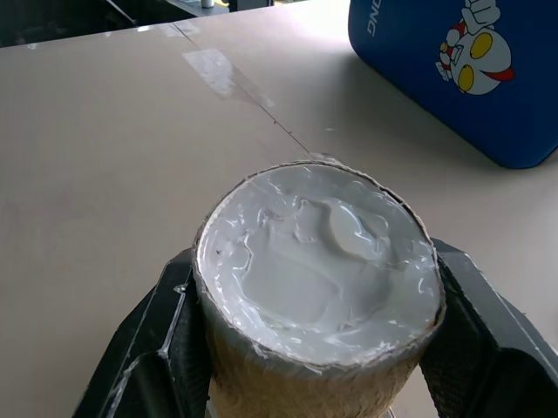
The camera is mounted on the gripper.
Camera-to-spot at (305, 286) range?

Seen from the camera, the spot at (305, 286) lies at a depth of 70mm.

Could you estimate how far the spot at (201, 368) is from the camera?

The picture puts the spot at (201, 368) at a depth of 71mm.

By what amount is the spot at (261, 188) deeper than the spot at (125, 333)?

The spot at (261, 188) sits deeper in the scene than the spot at (125, 333), by 23mm.

